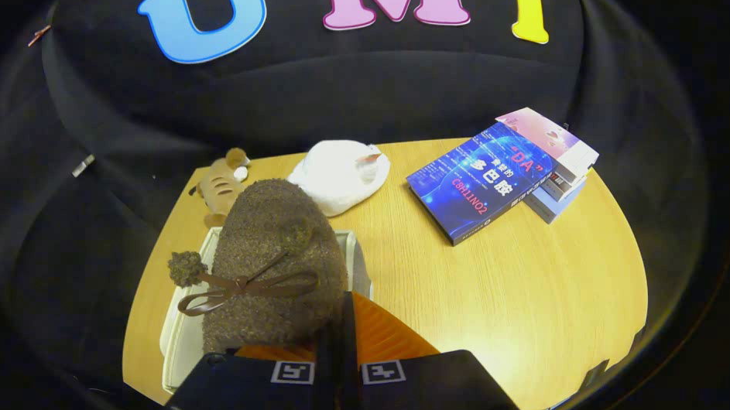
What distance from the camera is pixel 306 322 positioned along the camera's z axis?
0.105 metres

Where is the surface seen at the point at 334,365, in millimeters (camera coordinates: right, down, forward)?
(-9, 68, 75)

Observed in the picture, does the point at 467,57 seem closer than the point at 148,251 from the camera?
Yes

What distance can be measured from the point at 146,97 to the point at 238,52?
1.112 feet

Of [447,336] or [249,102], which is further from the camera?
[249,102]

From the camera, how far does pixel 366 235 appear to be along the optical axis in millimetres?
461

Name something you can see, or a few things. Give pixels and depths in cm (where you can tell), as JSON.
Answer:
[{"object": "brown fuzzy shoe", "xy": [271, 261]}, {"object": "blue book", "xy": [478, 184], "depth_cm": 43.1}, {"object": "striped plush toy", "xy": [219, 184], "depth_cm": 51.0}, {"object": "white storage box", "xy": [176, 327], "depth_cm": 18.7}]

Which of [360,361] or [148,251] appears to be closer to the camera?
[360,361]

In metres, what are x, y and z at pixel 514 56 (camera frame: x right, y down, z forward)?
(0.445, -0.472, 0.506)

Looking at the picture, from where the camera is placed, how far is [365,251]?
1.439 ft

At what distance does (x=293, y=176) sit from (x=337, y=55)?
346 millimetres

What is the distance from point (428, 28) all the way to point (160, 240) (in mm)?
902

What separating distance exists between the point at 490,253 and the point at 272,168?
1.812 feet

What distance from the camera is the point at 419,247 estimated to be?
433 mm

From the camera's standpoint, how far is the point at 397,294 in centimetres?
38.0

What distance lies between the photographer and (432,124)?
683 mm

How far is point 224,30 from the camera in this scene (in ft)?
1.236

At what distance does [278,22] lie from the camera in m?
0.393
